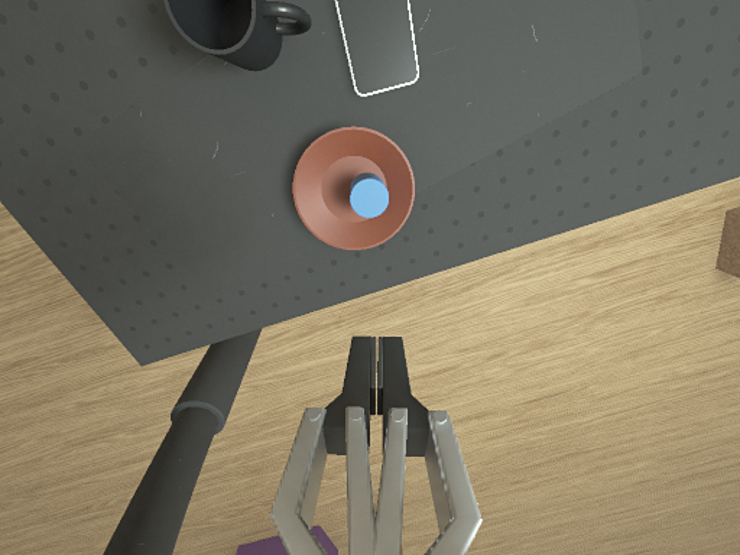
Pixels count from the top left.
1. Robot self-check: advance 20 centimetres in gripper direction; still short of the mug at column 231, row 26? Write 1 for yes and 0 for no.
1
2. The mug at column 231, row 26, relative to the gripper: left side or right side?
Left.
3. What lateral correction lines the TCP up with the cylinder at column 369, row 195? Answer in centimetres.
Left: 1.1 centimetres.
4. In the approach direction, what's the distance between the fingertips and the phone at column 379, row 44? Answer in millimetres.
326 millimetres.
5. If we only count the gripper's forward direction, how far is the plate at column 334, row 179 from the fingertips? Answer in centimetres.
30.0 centimetres.
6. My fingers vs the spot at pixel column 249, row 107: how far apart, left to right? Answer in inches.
Left: 5.9 inches.
